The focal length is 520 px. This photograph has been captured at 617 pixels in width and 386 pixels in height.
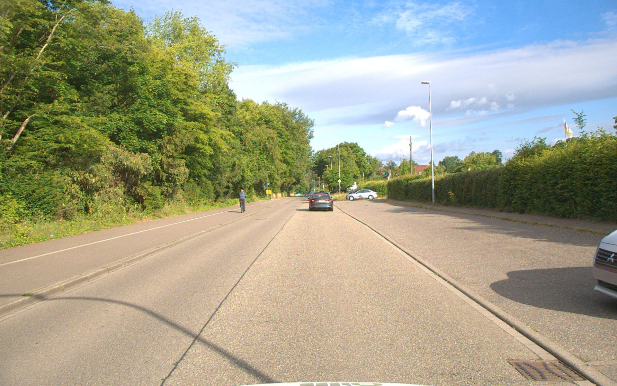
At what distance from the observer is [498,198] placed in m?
26.0

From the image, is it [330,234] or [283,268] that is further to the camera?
[330,234]

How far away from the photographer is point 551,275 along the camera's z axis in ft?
28.8

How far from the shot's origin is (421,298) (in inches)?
293

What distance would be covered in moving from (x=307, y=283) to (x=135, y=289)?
2.80 m

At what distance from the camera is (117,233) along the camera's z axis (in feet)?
65.7

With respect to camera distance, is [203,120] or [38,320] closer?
[38,320]

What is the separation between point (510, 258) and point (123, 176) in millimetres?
22929

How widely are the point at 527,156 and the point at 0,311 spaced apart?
2172cm

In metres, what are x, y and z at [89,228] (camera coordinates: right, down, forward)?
(-8.87, 1.44, 20.53)

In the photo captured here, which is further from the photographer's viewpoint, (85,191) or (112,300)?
(85,191)

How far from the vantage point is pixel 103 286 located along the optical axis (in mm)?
9079

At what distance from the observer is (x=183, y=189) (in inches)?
1677

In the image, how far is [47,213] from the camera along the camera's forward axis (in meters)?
19.2

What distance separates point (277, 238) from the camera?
1684cm

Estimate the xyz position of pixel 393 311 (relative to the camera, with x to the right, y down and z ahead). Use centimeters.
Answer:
(103, 148, 663)

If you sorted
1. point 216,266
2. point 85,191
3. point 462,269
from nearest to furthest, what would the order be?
point 462,269 → point 216,266 → point 85,191

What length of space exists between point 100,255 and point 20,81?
10289mm

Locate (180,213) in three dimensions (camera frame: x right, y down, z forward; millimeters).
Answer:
(-8951, 1540, 34937)

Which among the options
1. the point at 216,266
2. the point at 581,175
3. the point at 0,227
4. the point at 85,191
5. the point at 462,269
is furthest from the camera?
the point at 85,191

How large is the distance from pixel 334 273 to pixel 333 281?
92 centimetres

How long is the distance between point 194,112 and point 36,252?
29.2 m

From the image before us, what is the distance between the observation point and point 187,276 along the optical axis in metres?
9.57
